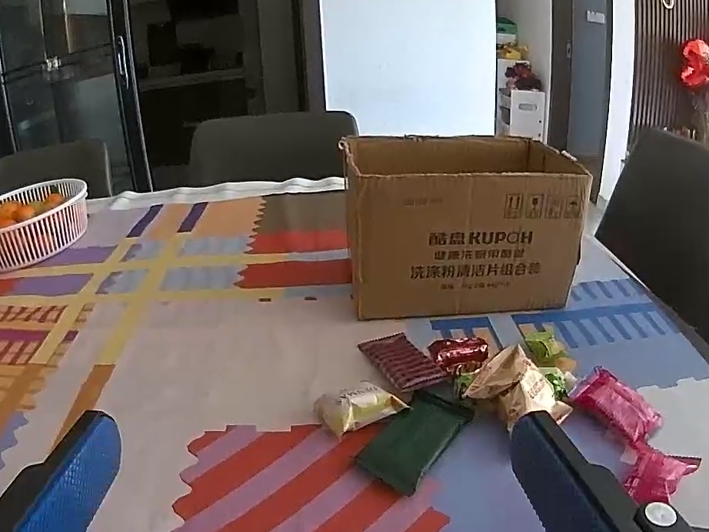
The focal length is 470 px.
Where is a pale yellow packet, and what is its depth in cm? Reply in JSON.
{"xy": [359, 408], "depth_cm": 33.6}
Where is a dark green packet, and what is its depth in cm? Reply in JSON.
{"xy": [409, 443], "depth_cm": 31.9}
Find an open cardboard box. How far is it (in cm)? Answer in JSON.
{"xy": [466, 226], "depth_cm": 41.4}
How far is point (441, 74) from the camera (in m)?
1.483
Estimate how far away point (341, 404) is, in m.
0.336
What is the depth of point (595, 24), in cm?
283.6
